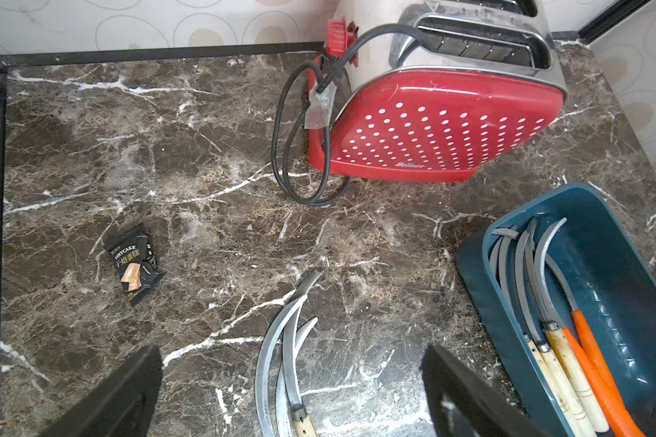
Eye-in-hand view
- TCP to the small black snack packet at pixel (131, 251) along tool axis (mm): 202
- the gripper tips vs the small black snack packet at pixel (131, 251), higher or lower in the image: lower
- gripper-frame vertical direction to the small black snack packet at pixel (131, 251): down
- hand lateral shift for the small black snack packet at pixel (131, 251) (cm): 19.5 to the left
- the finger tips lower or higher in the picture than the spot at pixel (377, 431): higher
